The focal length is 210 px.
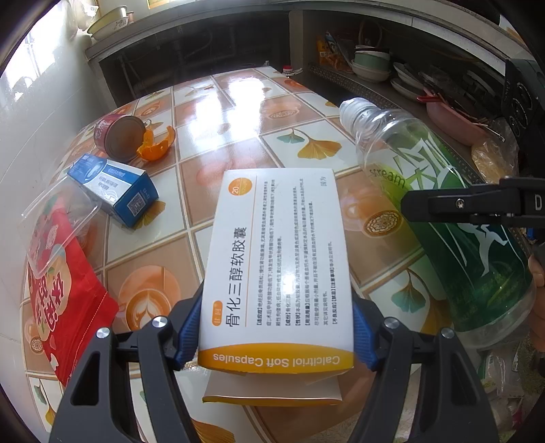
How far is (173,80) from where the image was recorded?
103.8cm

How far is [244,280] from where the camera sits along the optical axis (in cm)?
8.8

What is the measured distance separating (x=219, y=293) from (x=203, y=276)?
0.058m

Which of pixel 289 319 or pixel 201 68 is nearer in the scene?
pixel 289 319

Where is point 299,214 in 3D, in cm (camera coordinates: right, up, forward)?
(1.4, 0.8, 10.4)

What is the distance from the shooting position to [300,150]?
203 millimetres

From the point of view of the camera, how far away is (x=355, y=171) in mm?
182

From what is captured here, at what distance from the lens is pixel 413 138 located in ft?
0.364

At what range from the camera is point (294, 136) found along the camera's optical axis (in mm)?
218

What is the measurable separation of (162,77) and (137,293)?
1543 millimetres

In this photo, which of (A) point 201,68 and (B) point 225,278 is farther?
(A) point 201,68

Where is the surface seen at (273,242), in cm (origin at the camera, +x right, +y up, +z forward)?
(0.0, -0.6, 9.6)

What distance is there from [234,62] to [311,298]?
59.16 inches

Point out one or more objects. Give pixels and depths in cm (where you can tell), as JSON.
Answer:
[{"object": "tin", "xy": [120, 136], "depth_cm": 20.1}, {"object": "white-and-orange capsule box", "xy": [277, 266], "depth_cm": 9.0}, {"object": "red pouch", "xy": [64, 300]}, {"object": "clear tray", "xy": [59, 228]}, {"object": "tiled table", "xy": [218, 102], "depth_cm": 28.8}, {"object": "blue carton", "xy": [114, 188], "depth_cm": 14.4}]

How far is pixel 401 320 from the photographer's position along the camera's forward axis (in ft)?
0.359

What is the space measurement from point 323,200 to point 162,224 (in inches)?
5.27

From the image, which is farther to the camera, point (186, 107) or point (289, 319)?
point (186, 107)

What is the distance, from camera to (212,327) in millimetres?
78
